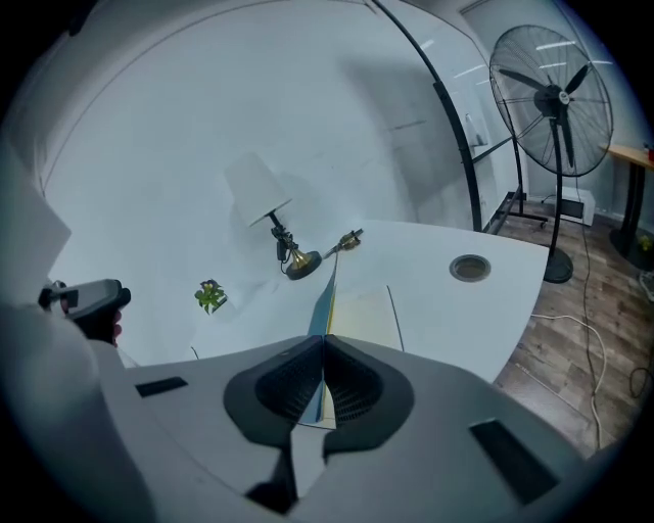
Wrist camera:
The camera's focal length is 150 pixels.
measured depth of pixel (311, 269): 0.478 metres
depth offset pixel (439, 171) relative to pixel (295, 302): 0.352 metres
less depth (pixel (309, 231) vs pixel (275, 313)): pixel (275, 313)
